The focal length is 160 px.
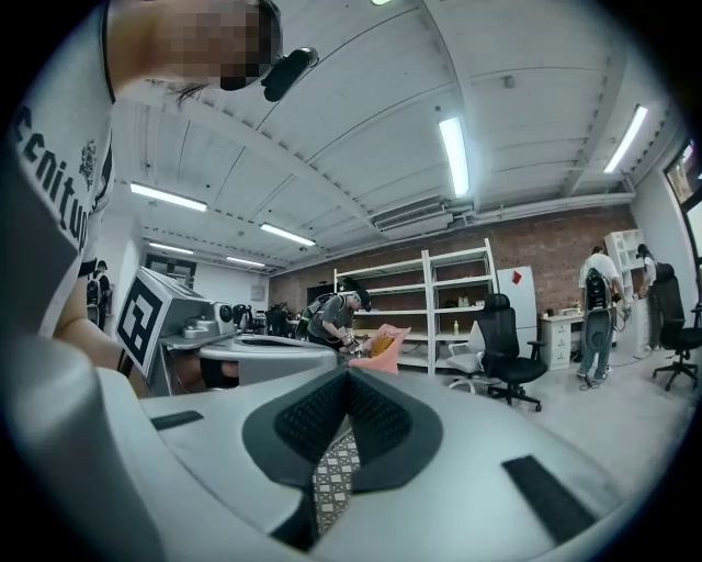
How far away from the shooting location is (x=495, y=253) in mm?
2150

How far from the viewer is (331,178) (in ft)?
6.324

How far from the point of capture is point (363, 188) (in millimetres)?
2126

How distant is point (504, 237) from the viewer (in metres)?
2.078

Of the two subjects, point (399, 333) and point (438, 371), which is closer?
point (399, 333)

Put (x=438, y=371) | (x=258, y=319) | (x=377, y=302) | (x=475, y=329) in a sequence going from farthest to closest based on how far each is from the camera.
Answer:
(x=258, y=319) > (x=377, y=302) > (x=438, y=371) > (x=475, y=329)

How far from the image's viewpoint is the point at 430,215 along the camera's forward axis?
2.313 metres

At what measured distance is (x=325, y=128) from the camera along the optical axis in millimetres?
1245

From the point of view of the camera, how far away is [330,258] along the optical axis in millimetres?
4186

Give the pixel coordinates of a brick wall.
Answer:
(554, 247)

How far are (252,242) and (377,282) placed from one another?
9.905ft

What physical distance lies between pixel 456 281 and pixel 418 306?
2.958ft

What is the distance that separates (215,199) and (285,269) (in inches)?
132.22

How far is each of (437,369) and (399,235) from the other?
2.370 meters

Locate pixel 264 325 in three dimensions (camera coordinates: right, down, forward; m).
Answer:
(-2.752, 1.439, 4.701)

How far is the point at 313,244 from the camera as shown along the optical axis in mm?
3072

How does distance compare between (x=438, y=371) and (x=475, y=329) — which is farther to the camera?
(x=438, y=371)

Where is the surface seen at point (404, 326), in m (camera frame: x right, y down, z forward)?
(0.938, 0.868, 2.901)
